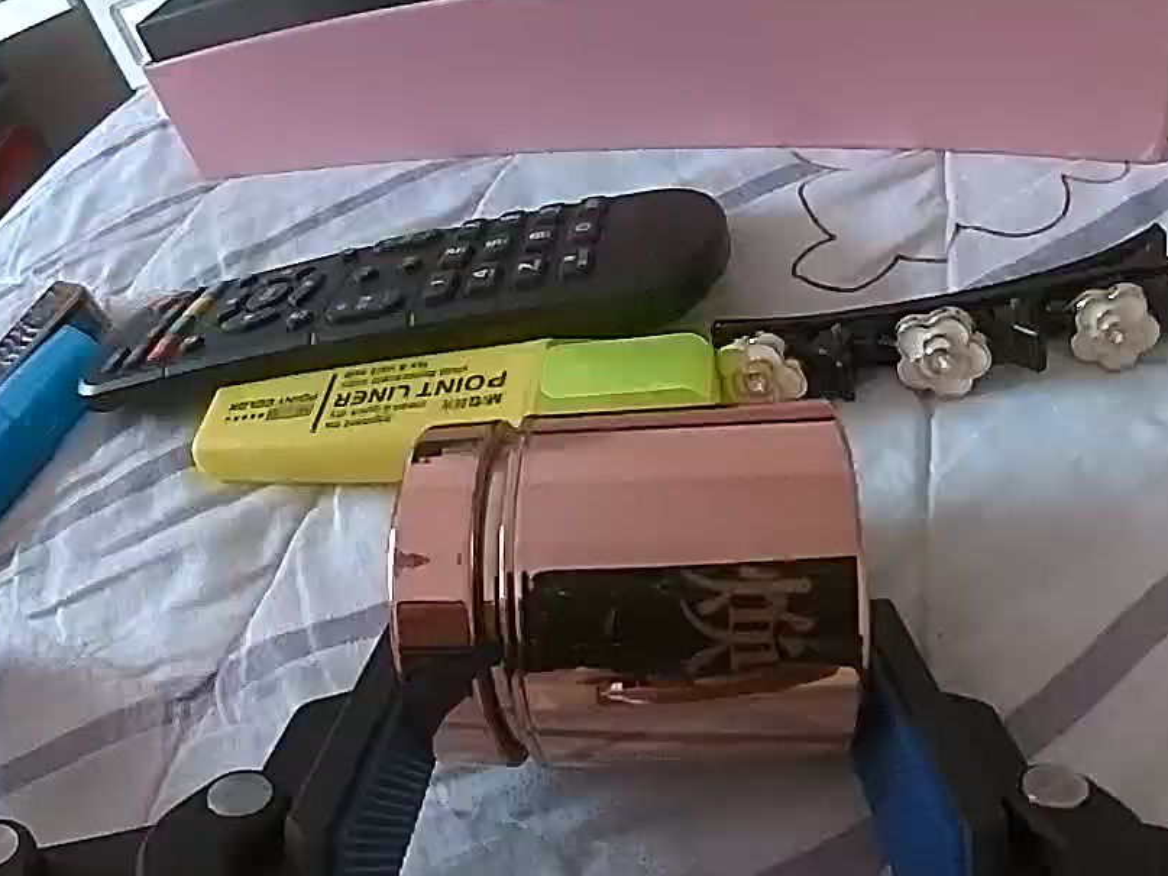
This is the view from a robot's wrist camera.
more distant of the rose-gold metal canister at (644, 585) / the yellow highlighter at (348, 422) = the yellow highlighter
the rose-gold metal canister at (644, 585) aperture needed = 5 centimetres
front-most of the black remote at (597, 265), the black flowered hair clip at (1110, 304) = the black flowered hair clip
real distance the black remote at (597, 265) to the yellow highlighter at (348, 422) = 5 centimetres
